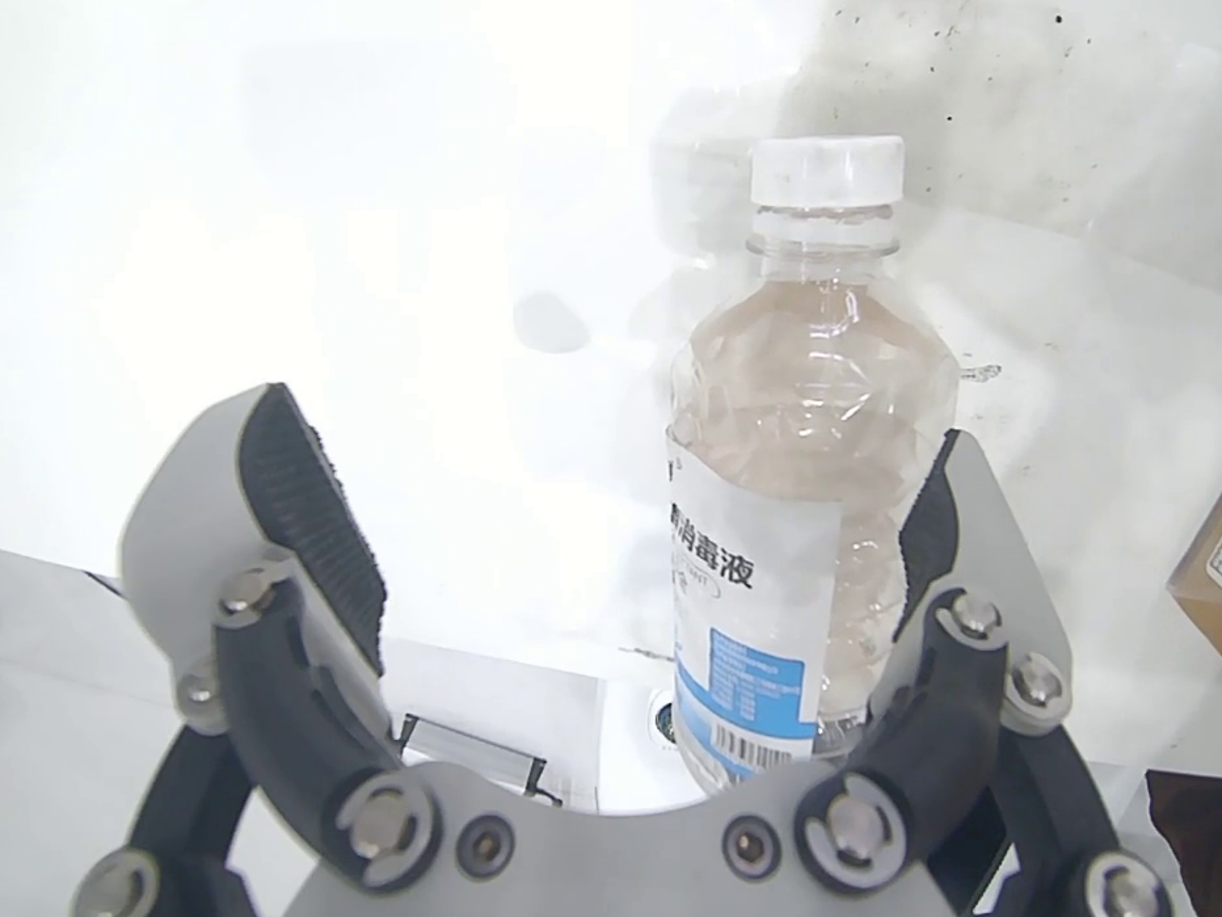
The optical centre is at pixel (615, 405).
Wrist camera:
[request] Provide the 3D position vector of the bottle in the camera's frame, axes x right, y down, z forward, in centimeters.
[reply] (3.7, -0.1, 12.0)
